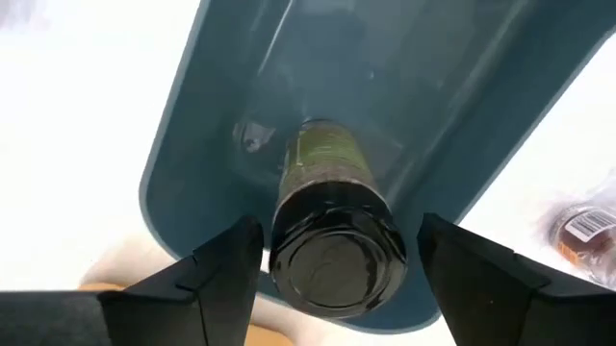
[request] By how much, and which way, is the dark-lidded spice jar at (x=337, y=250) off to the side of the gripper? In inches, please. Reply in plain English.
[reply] Maybe 0.1 inches left.
